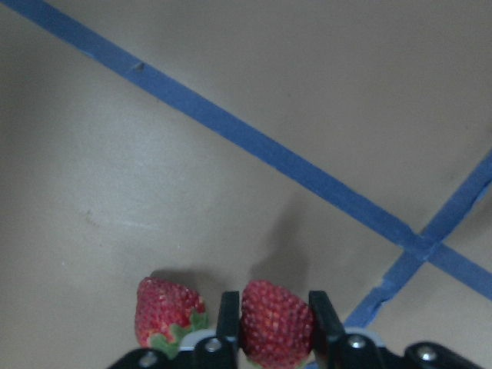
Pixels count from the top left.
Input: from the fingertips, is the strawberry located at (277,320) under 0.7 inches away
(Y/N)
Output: N
